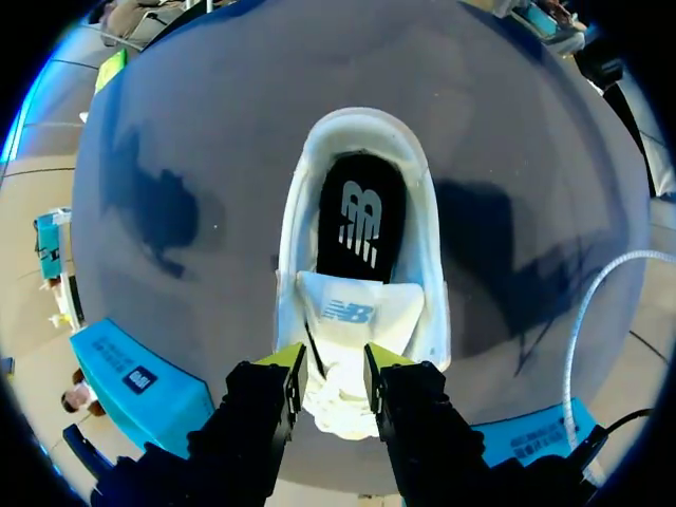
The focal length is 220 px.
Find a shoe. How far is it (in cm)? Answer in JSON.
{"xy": [336, 216], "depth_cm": 15.5}
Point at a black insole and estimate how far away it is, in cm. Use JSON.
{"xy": [362, 201], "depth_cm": 14.9}
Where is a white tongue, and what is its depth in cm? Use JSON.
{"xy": [351, 314], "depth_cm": 12.0}
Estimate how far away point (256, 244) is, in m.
0.213
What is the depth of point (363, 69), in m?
0.163
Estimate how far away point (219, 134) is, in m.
0.196
